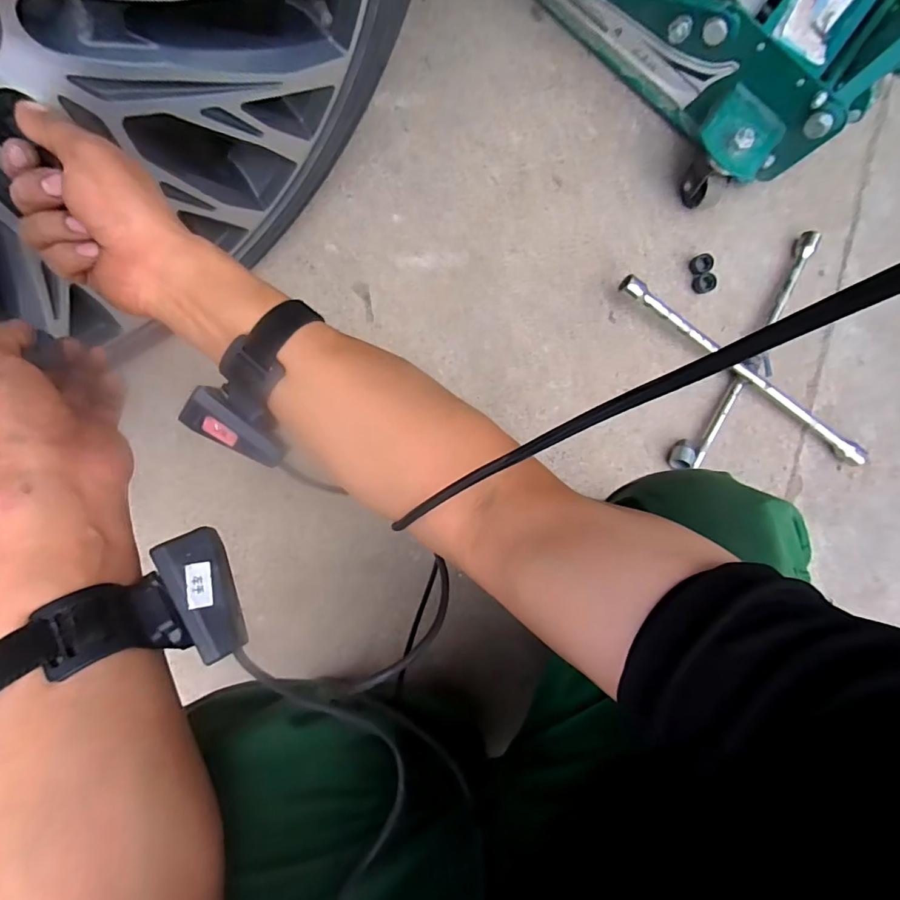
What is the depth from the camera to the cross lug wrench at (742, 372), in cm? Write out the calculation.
Edge pixels: (810, 230), (859, 466)
True span across the line of sight: about 34.1 cm
Apparent span = sqrt((859 - 810)^2 + (466 - 230)^2) = 241 px
Focal length: about 470 px
Distance from the camera = focal length * true span / apparent span = 470 * 34.1 / 241 = 66.5 cm
